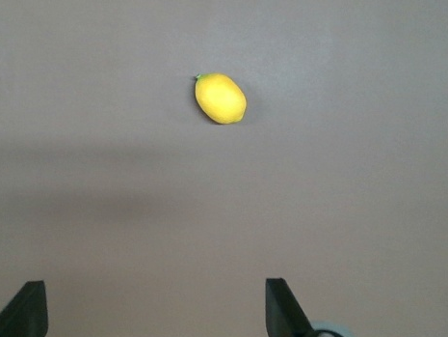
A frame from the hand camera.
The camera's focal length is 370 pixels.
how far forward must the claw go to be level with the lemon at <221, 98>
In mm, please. 404 mm
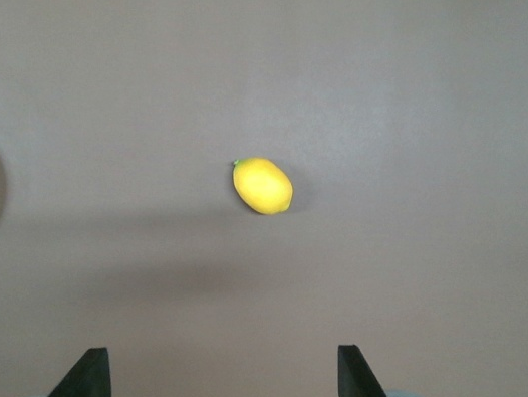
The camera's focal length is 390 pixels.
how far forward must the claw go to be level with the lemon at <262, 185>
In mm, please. 346 mm
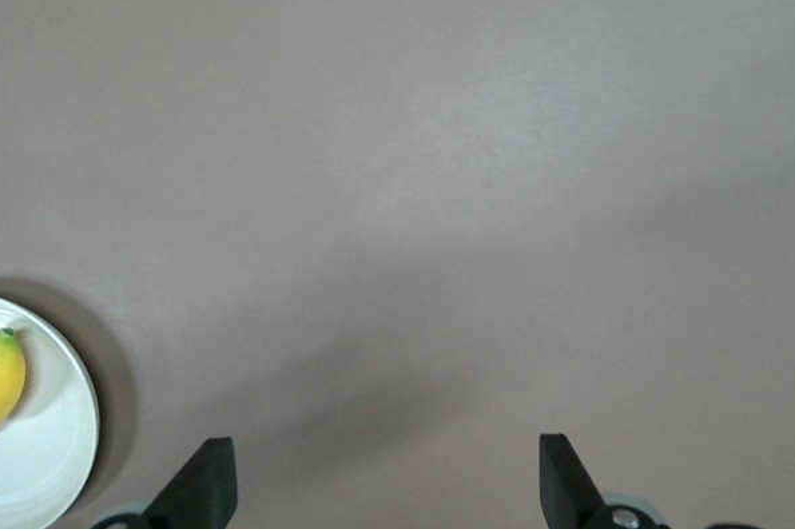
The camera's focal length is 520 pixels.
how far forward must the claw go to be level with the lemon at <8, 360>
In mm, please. 202 mm
